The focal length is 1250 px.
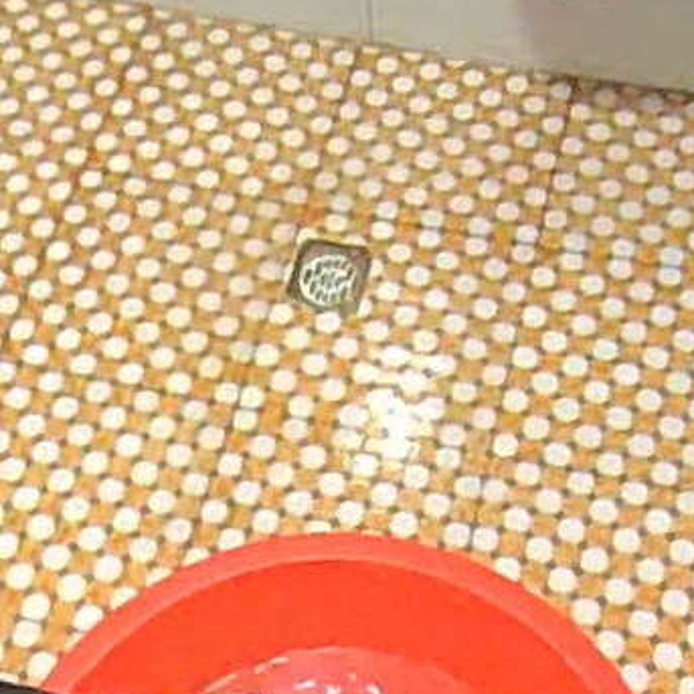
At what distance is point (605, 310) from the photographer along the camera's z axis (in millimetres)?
1478

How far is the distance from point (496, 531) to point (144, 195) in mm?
645

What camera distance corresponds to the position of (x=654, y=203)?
1.553 m

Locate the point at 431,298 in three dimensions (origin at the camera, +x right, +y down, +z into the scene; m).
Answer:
(0.104, -0.058, 1.513)

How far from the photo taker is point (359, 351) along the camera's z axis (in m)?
1.482

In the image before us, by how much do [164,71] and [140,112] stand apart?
0.071 m

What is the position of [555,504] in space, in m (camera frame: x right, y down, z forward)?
(0.229, 0.173, 1.352)

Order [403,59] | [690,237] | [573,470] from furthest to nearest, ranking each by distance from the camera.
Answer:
[403,59], [690,237], [573,470]

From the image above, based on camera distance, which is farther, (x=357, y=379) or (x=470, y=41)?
(x=470, y=41)

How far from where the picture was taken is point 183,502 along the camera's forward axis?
137.8 centimetres

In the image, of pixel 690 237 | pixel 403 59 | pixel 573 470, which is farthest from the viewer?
pixel 403 59

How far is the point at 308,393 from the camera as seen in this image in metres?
1.451

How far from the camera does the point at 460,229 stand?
155.6 centimetres

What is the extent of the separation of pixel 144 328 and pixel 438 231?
0.379 m

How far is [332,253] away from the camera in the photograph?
61.62 inches

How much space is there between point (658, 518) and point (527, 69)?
0.657 meters

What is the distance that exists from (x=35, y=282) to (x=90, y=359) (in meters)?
0.144

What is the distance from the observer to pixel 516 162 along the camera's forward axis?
1.596 m

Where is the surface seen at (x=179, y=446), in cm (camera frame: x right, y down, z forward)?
(-19.0, 11.4, 143.0)

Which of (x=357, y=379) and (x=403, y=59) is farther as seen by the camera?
(x=403, y=59)

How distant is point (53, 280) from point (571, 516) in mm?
704

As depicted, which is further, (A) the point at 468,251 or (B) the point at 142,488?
(A) the point at 468,251

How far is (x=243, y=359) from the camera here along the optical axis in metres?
1.490
